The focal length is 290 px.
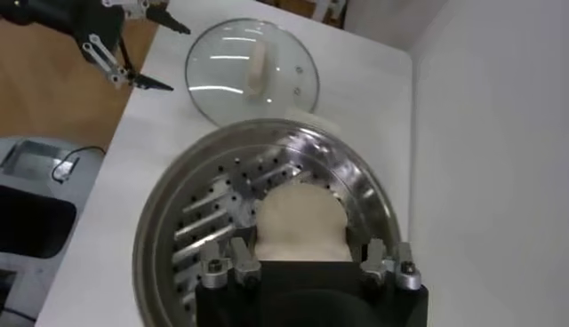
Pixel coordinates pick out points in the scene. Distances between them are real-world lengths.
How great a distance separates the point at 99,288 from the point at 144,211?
254 millimetres

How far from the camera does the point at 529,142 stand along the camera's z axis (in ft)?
1.31

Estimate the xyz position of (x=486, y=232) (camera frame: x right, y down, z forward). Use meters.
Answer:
(0.295, 0.100, 0.429)

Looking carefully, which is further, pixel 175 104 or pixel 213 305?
pixel 175 104

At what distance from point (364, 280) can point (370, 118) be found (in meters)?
0.55

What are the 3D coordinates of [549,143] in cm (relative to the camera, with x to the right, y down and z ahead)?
(34.0, -2.8, 37.4)

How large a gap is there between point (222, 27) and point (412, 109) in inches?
18.53

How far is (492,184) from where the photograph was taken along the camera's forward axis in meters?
0.44

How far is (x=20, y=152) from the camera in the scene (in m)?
0.96

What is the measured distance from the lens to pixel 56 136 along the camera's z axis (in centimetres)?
117.9

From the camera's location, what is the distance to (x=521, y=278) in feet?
1.19

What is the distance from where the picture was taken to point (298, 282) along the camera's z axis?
0.15m

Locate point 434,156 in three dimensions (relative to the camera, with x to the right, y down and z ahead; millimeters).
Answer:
(297, -16, 589)

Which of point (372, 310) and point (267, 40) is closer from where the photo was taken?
point (372, 310)

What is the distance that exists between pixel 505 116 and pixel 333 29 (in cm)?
42.5

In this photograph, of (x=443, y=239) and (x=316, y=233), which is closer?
(x=316, y=233)

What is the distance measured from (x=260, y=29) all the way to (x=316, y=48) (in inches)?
5.35

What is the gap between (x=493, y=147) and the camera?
1.493 feet

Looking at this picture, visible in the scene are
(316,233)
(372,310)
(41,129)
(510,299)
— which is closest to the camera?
(372,310)

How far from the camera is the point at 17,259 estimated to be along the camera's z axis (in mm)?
852

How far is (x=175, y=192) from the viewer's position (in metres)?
0.34

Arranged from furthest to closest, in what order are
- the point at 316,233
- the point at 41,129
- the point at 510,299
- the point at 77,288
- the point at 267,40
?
the point at 41,129 > the point at 267,40 > the point at 77,288 > the point at 510,299 > the point at 316,233

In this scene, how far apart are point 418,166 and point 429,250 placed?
0.604 ft
